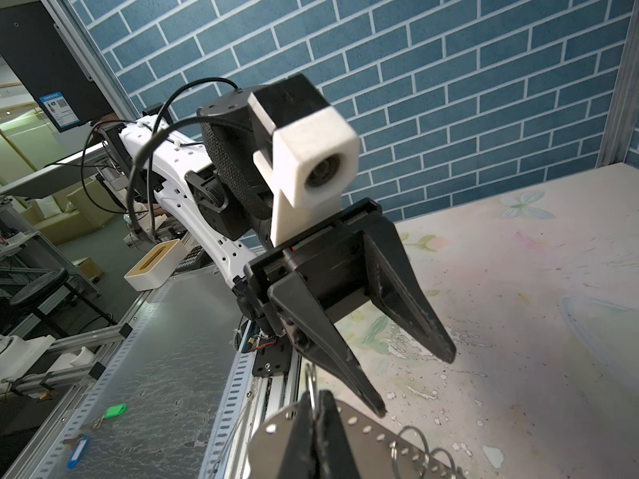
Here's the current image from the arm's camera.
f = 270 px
Which is at a greater distance from the camera, the surface at (356, 458) or the blue tag at pixel (80, 450)?
the blue tag at pixel (80, 450)
nearer the camera? the green tag at pixel (114, 410) or the surface at (249, 170)
the surface at (249, 170)
Does the gap between the lens and the surface at (560, 275) exceed 80 centimetres? (Y/N)
N
From where this photo was taken, how far away is the surface at (257, 68)? Say it as you would aloud.
fifty-eight centimetres
What distance separates the blue tag at pixel (80, 450) from the surface at (356, 458)? Say it as you would aloud.
sixty-three centimetres
How distant is the green tag at pixel (114, 410) from the surface at (560, 275)? Say it as you would aloud.
eighty-five centimetres
